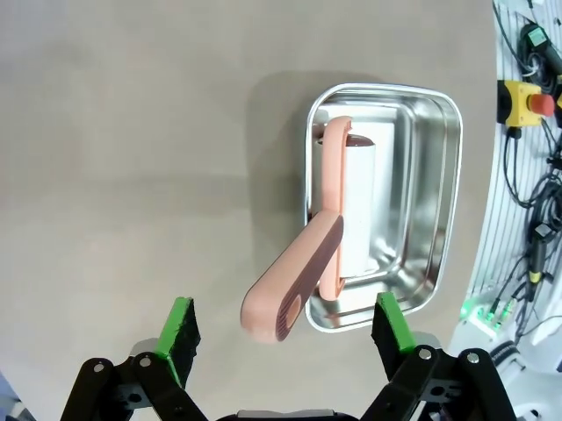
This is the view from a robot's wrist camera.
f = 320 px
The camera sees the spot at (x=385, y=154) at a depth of 0.261 m.
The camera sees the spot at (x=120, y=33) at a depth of 0.179 m.
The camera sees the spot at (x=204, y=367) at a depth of 0.293 m.
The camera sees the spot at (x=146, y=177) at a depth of 0.220 m.
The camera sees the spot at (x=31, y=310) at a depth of 0.225 m.
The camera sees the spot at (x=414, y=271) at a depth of 0.280 m.
